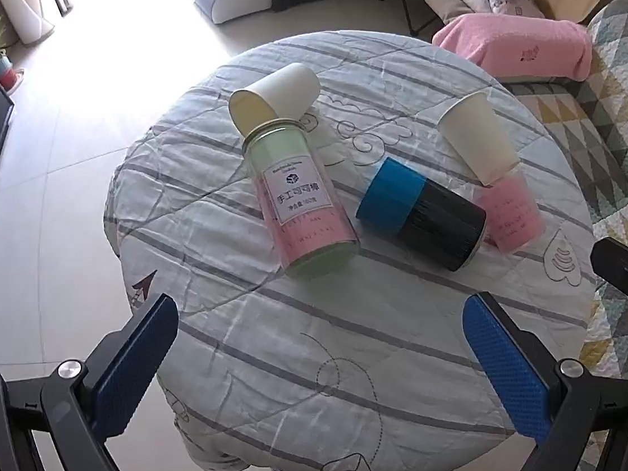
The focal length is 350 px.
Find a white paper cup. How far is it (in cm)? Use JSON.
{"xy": [286, 93], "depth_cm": 33.8}
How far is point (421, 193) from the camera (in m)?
0.286
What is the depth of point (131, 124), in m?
1.287
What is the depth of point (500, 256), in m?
0.322
